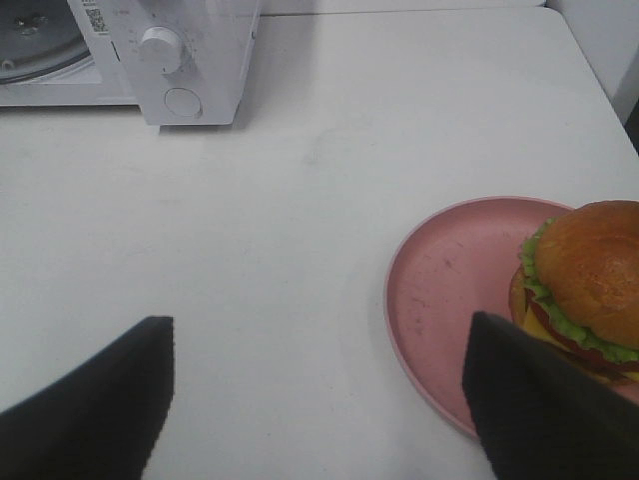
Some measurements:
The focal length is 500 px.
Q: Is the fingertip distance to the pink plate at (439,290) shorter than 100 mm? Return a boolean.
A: false
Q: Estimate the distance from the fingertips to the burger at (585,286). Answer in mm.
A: The gap is 204 mm.
